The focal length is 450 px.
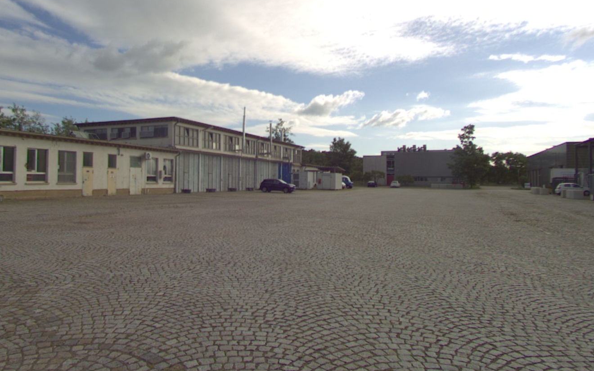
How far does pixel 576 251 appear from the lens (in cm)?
1108

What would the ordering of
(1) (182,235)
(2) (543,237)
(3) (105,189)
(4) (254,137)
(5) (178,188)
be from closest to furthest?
(1) (182,235) → (2) (543,237) → (3) (105,189) → (5) (178,188) → (4) (254,137)

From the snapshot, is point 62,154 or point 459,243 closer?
point 459,243

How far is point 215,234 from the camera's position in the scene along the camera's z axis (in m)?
11.2

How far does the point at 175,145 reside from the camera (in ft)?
142

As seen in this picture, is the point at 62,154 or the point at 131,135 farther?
the point at 131,135

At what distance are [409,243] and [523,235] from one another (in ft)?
17.6

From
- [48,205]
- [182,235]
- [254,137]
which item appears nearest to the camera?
[182,235]

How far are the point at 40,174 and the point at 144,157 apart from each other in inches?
416

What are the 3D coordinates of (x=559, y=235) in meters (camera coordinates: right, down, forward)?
(7.98, 1.46, 15.13)

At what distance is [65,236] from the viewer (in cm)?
1012

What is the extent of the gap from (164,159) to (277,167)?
30949 millimetres

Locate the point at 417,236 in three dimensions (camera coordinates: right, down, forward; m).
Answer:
(3.15, 1.30, 12.55)

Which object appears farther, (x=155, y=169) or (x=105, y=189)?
(x=155, y=169)

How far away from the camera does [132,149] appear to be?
3635 cm

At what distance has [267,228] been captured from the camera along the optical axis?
12.9 metres

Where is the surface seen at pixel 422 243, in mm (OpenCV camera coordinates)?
(2891, 1290, 11068)

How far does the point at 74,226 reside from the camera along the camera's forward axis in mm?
12172

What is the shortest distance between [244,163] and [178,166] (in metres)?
15.4

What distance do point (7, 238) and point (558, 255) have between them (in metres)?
12.1

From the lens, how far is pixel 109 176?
33.9m

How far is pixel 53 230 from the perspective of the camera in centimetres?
1103

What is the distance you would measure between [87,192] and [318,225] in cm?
2351
